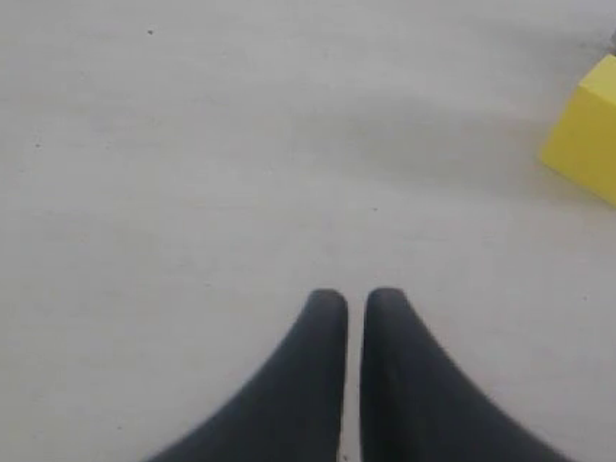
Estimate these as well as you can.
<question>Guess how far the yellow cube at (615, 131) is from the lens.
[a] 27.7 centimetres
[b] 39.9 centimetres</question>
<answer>b</answer>
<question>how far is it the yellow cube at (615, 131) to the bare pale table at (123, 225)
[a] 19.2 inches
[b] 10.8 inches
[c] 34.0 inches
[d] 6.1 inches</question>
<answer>b</answer>
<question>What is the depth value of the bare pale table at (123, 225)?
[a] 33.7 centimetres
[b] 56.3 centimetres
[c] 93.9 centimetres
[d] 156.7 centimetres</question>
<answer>a</answer>
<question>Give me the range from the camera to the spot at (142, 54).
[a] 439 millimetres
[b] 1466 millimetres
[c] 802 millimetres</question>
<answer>a</answer>
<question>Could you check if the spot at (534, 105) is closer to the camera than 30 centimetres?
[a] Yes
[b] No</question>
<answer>b</answer>
